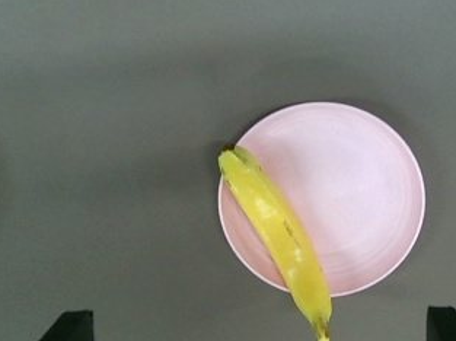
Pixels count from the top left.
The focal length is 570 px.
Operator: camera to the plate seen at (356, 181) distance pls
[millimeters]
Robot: 551 mm
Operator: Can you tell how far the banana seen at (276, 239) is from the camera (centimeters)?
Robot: 52.5 cm
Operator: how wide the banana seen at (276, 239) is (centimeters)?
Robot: 3.8 cm
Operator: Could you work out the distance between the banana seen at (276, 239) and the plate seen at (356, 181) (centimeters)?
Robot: 9.6 cm
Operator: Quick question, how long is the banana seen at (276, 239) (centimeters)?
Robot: 17.9 cm
